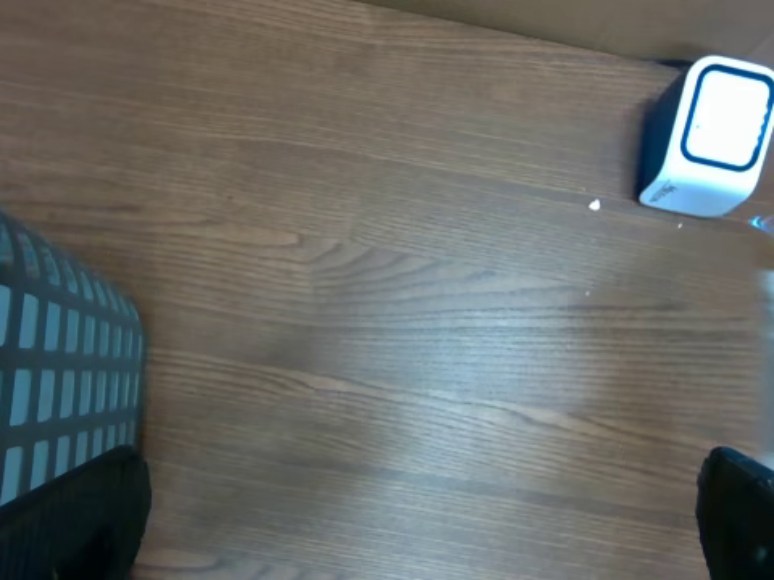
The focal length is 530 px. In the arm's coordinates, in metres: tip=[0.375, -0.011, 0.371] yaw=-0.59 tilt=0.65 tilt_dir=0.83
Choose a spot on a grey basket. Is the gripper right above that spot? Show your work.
Grey basket: pixel (20, 332)
Spot straight below the gripper: (364, 409)
Error right in the image ≈ -0.166 m
Error up in the image ≈ 0.041 m
Image right, in the arm's axes = (cos(yaw), sin(yaw)) = (cos(-0.59), sin(-0.59)) = (0.831, -0.556)
Image up, in the arm's axes = (-sin(yaw), cos(yaw)) = (0.556, 0.831)
Move = error right × image right + error up × image up = -0.166 × (0.831, -0.556) + 0.041 × (0.556, 0.831) = (-0.115, 0.126) m
New position = tip + move = (0.375, -0.011) + (-0.115, 0.126) = (0.260, 0.115) m
Length of the move = √((-0.115)² + 0.126²) = 0.171 m
Lined up (within 0.02 m)? 0.171 ≥ 0.02, so no
